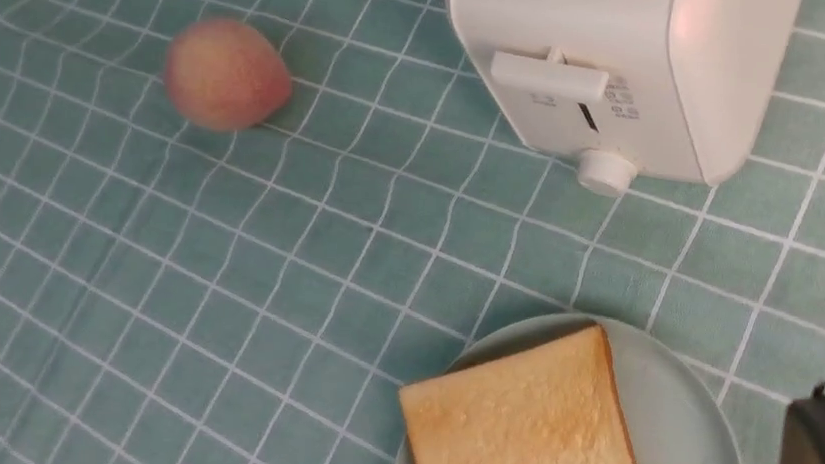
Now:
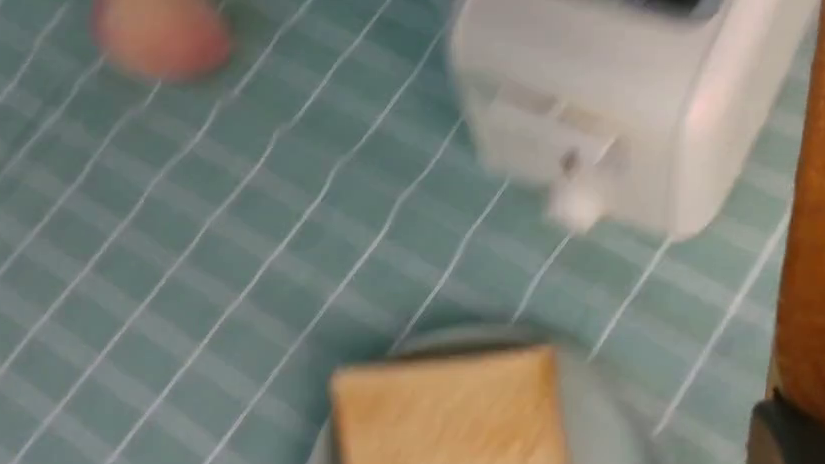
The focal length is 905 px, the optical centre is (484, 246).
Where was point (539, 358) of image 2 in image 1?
[592, 337]
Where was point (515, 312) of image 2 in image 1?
[569, 303]
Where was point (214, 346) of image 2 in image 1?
[304, 381]
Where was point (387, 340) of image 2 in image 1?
[456, 354]
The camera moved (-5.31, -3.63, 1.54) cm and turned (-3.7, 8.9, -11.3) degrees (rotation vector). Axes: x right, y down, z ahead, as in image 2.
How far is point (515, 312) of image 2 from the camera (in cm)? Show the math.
Same point in image 1: (569, 303)
Lens distortion: small
With the camera's turn undone = (569, 303) rotated by (3.7, -8.9, 11.3) degrees = (422, 246)
Disparity in x = 422 - 515 = -93 px
Pixels from centre = 422 - 484 = -62 px
Depth = (focal length * move right - pixels from centre * move ahead) / disparity = (905 * (-5.31) - (-62) * 1.54) / (-93) = (-4805.55 - (-95.48)) / (-93) = -4710.07 / (-93) = 50.6 cm
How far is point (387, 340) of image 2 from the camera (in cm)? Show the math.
Same point in image 1: (456, 354)
Lens distortion: small
With the camera's turn undone = (456, 354) rotated by (3.7, -8.9, 11.3) degrees = (300, 275)
Disparity in x = 300 - 387 = -87 px
Pixels from centre = 300 - 484 = -184 px
Depth = (focal length * move right - pixels from centre * move ahead) / disparity = (905 * (-5.31) - (-184) * 1.54) / (-87) = (-4805.55 - (-283.36)) / (-87) = -4522.19 / (-87) = 52.0 cm
